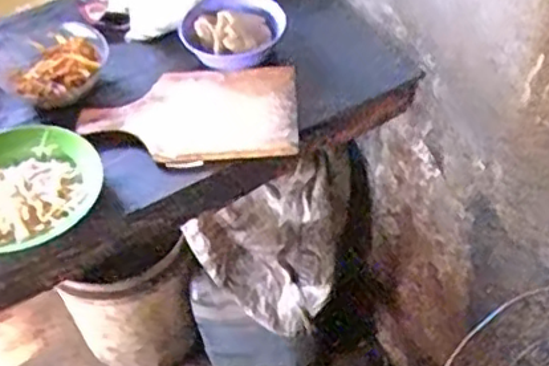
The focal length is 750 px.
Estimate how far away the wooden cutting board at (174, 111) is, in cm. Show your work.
Edges: (76, 127), (297, 111)
Physical size ≈ 29.9 cm
Size in the image = √((297 - 76)² + (127 - 111)²) = 222 px
Distance from the camera = focal length · physical size / size in the image = 750 · 29.9 / 222 = 101.0 cm
